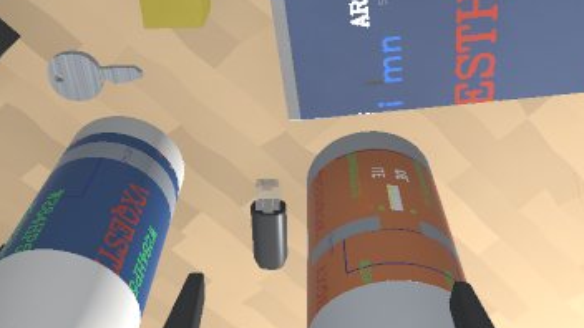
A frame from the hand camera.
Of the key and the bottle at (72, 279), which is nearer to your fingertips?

the bottle

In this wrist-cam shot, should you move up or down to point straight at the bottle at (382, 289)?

down

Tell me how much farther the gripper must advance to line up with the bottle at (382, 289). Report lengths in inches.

1.5 inches

